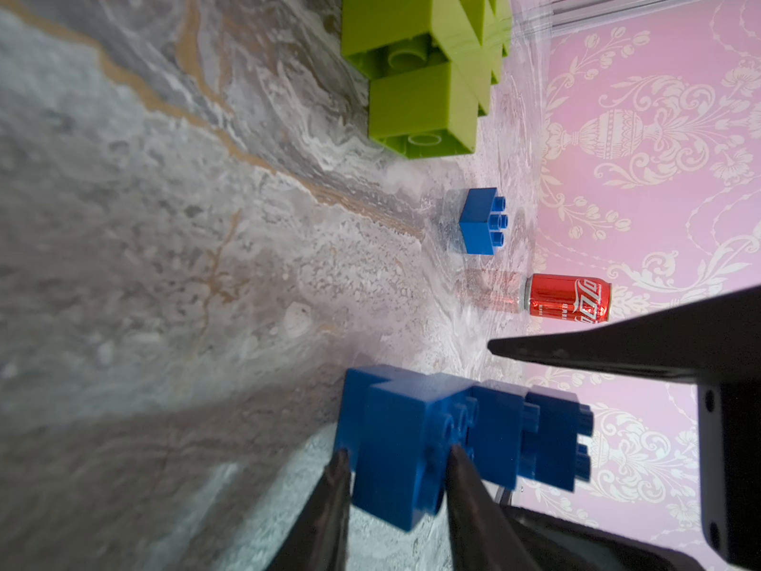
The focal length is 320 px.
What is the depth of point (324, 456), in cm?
11.2
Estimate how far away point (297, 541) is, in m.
0.063
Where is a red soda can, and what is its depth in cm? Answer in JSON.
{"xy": [573, 298], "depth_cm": 47.6}
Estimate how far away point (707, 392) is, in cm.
12.0
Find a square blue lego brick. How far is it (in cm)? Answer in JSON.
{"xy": [484, 221], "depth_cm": 20.8}
